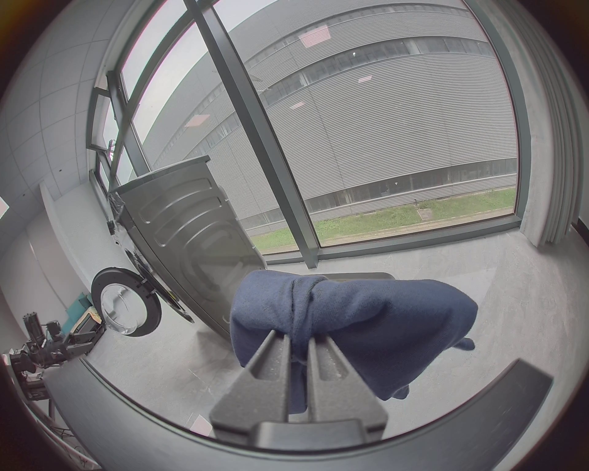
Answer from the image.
How far off is point (x=336, y=184) from whoever took this picture? (Unit: meters)
0.860 m.
how far apart point (x=336, y=184) and point (x=203, y=237)
(Unit: meters)
0.719 m.
What's the camera's distance to point (x=291, y=237)? (Unit: meters)
1.173 m.
